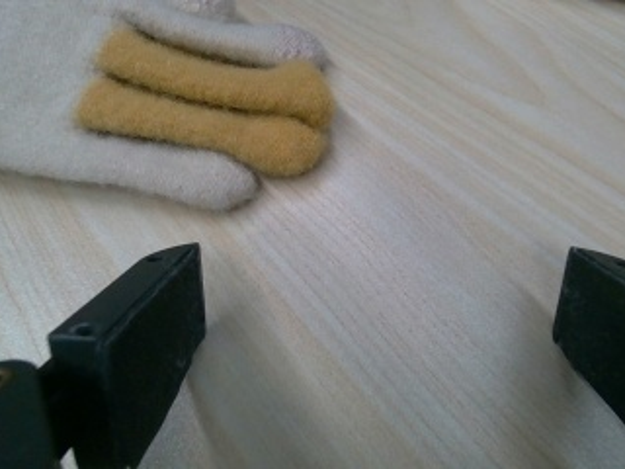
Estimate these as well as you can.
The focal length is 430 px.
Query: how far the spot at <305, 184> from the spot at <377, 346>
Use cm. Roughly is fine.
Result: approx 5 cm
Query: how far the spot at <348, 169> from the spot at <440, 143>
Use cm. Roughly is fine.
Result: approx 3 cm
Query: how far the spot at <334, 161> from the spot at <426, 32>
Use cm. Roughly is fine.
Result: approx 7 cm
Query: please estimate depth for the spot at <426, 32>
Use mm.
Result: The depth is 153 mm.
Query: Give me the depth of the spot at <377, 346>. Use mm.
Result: Around 101 mm.
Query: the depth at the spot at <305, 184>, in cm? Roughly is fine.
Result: It's roughly 12 cm from the lens.
